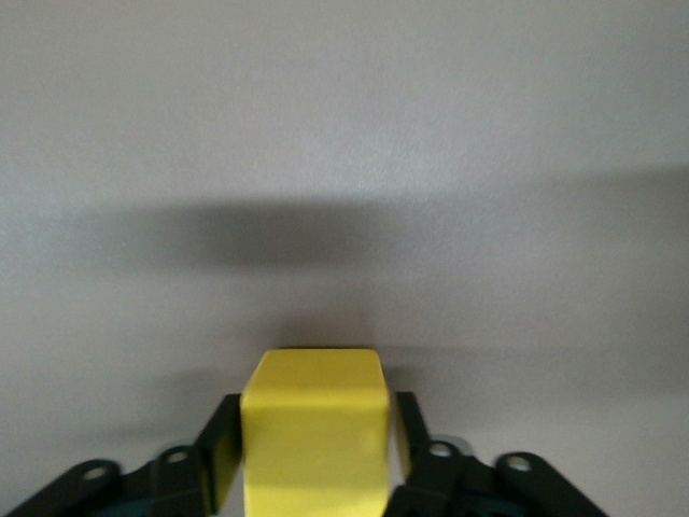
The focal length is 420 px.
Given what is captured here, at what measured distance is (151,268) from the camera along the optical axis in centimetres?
17.1

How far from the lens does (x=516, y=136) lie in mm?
166

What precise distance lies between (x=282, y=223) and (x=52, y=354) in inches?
4.46

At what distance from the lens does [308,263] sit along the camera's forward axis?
0.171 m

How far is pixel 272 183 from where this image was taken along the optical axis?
168mm

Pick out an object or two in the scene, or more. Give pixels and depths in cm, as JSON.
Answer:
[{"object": "yellow block", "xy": [312, 431], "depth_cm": 13.6}]

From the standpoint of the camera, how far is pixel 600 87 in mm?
164

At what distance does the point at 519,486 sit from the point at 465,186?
10.9cm

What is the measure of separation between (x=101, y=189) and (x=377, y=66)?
4.76 inches

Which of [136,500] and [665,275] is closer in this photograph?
[136,500]

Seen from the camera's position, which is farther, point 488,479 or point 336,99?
point 336,99

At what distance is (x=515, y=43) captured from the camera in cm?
16.2

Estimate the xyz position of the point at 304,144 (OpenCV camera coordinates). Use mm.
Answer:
(-17, -46, 166)

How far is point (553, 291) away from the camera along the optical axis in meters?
0.173

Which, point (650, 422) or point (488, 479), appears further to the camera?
point (650, 422)

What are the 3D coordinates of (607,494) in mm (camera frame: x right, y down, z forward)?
(116, 104, 183)

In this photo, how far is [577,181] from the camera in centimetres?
16.8
